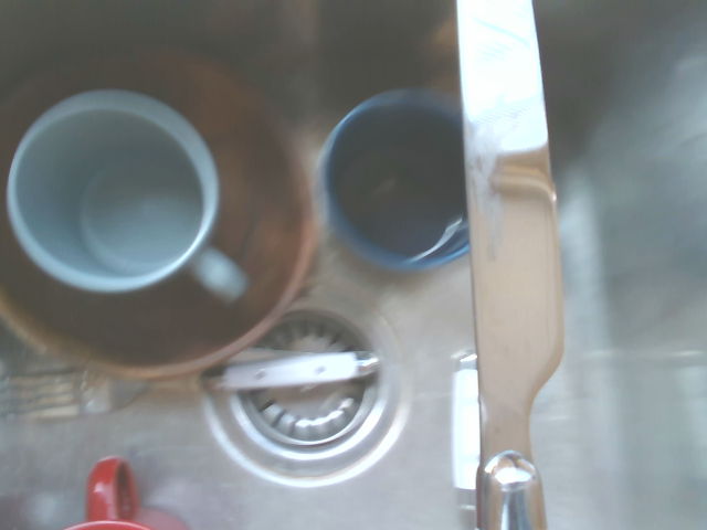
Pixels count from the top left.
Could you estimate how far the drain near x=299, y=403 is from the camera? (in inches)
16.2 in, roughly.
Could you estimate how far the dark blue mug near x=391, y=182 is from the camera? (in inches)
16.6 in, roughly.
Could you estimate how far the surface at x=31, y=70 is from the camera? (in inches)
14.9 in, roughly.
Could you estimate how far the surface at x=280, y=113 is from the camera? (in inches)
16.9 in, roughly.
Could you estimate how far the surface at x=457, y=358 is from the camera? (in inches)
16.4 in, roughly.
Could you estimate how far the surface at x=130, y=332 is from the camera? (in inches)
14.8 in, roughly.
